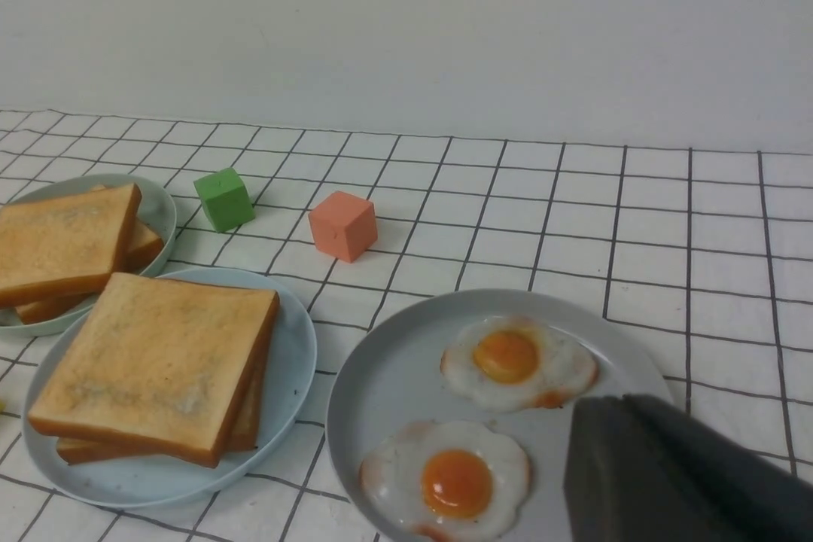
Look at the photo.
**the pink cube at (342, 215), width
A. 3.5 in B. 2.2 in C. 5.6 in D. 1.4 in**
B.

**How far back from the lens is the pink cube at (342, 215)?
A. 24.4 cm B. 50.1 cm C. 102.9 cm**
B.

